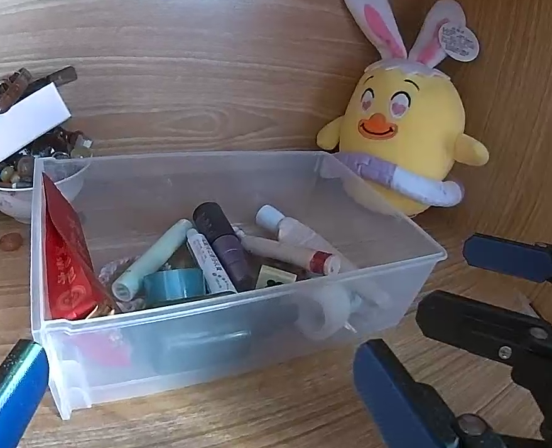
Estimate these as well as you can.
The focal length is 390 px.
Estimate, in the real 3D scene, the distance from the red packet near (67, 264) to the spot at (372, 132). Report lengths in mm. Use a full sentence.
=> Measured point to point, the red packet near (67, 264) and the spot at (372, 132) are 328 mm apart.
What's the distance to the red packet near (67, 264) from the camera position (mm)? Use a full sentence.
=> The camera sees the red packet near (67, 264) at a depth of 180 mm.
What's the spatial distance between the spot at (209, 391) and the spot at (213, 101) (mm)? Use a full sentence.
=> Going straight from the spot at (209, 391) to the spot at (213, 101) covers 303 mm.
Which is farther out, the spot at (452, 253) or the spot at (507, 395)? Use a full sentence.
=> Comparing the spot at (452, 253) with the spot at (507, 395), the object at greater depth is the spot at (452, 253).
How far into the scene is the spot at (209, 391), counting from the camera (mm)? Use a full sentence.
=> In this image, the depth of the spot at (209, 391) is roughly 209 mm.
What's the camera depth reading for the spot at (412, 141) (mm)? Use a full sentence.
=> Measured from the camera, the spot at (412, 141) is 374 mm away.
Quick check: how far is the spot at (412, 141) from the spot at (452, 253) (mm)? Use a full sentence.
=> The distance of the spot at (412, 141) from the spot at (452, 253) is about 141 mm.
